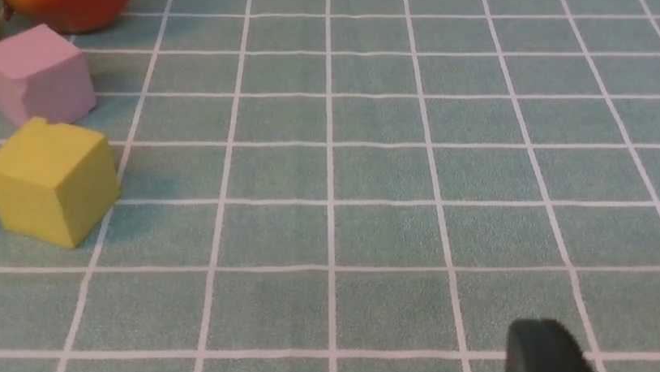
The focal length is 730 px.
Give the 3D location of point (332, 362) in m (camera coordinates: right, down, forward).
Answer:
(0.001, 0.064, 0.267)

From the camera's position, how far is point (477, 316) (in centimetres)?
28.2

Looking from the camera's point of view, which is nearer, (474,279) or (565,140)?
(474,279)

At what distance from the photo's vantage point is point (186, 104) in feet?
1.254

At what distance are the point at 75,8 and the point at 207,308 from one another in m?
0.203

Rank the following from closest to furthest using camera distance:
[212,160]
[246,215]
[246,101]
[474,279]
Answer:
[474,279]
[246,215]
[212,160]
[246,101]

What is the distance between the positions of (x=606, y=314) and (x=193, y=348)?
0.158m

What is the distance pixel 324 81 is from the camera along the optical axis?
1.303ft

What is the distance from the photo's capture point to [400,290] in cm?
29.2

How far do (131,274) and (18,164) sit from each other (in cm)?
6.2

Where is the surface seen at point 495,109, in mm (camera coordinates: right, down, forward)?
(85, -39, 379)

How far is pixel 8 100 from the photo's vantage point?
13.89 inches

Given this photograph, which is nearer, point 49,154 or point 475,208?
point 49,154

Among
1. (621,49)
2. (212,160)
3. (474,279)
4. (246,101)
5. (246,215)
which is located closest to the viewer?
(474,279)

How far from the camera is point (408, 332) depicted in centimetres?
27.7

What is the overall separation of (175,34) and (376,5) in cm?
12.4

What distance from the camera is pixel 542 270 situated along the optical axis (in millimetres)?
300

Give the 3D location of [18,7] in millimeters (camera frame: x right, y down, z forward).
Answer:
(-168, -96, 397)

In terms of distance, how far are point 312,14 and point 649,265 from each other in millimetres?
245

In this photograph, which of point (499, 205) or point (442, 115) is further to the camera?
point (442, 115)

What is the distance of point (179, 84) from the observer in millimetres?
395

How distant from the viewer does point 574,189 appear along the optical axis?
0.335 m

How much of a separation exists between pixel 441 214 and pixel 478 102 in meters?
0.087
